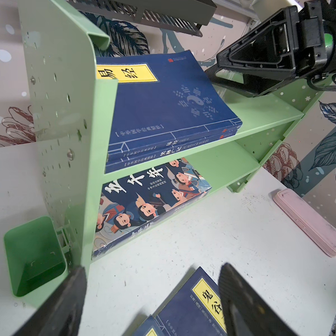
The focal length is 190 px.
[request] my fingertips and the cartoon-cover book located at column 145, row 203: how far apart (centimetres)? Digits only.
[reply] 19.6
